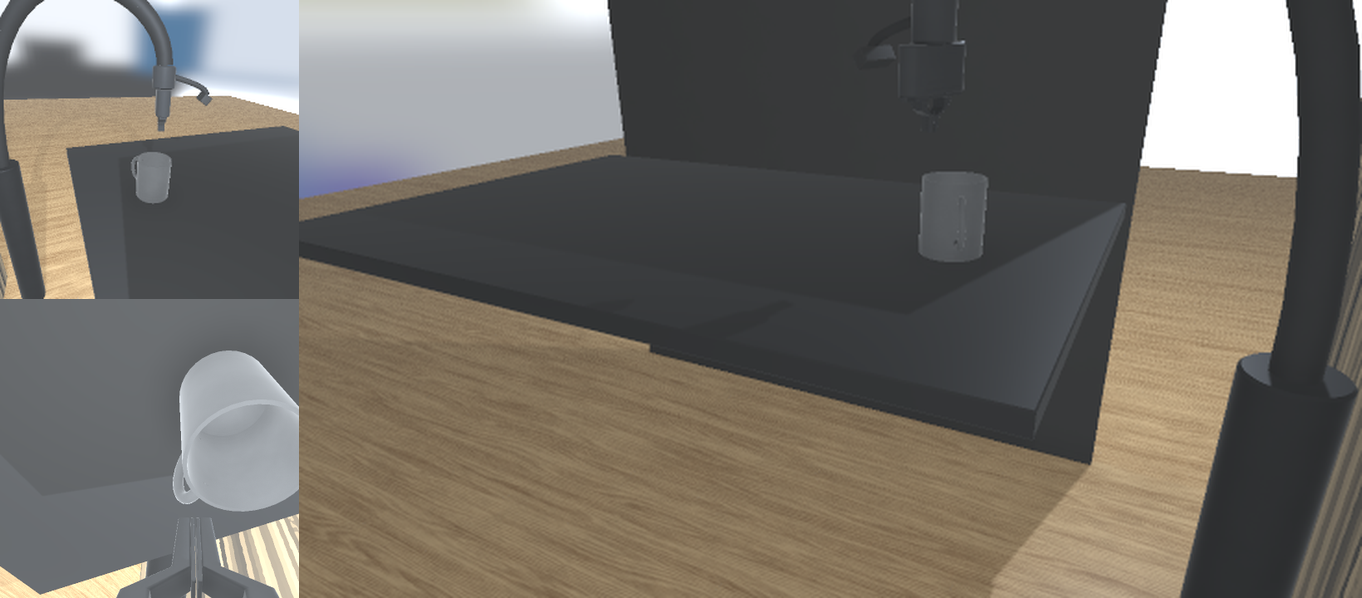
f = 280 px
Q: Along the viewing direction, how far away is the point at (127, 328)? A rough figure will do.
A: 24 cm.
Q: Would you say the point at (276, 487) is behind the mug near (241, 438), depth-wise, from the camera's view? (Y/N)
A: N.
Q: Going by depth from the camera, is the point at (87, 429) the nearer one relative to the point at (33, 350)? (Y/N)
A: N.
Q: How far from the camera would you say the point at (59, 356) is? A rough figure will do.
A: 26 cm.
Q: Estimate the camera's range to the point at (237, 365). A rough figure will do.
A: 21 cm.
